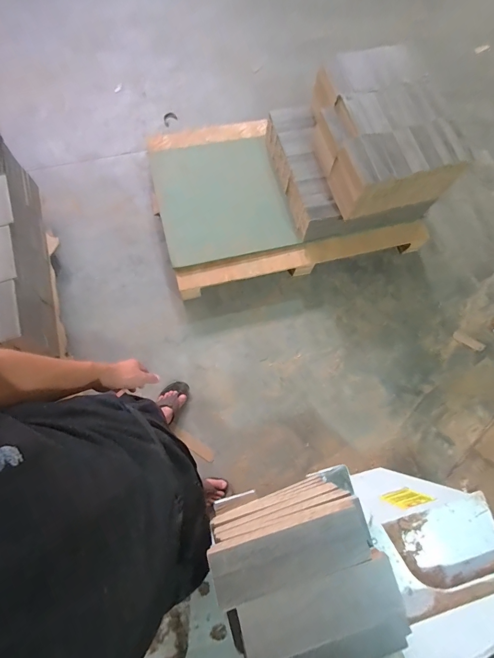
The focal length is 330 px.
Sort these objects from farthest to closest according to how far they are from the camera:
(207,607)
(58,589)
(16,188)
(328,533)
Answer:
(16,188) → (207,607) → (328,533) → (58,589)

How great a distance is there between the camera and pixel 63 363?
48.1 centimetres

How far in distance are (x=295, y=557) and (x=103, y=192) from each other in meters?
1.72

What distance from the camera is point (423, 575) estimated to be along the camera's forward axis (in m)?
0.75

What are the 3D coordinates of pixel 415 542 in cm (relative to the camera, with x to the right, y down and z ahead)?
(40.4, 51.3, 79.2)

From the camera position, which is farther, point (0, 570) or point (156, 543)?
point (156, 543)

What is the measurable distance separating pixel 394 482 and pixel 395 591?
2.546 ft

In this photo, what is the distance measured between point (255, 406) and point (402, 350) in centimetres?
71.2

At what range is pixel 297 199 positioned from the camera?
1.36 meters

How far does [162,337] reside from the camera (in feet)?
4.80

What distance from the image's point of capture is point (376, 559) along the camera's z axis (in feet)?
1.41

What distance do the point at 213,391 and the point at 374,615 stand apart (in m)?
1.05

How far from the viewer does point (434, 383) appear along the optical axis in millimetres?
1428

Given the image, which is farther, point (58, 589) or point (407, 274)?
point (407, 274)

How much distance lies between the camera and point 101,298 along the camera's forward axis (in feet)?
4.86

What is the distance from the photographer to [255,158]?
1579 mm

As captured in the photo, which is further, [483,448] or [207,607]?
[483,448]

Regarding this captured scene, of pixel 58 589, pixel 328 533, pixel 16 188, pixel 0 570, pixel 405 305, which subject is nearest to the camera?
pixel 0 570

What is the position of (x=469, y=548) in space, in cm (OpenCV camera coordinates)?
(53.2, 52.5, 78.9)

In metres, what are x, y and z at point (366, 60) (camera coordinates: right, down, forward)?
(0.463, -1.040, 1.279)

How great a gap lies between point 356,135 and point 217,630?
4.767ft

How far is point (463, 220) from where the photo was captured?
5.666ft

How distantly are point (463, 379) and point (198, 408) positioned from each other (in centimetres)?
117.0
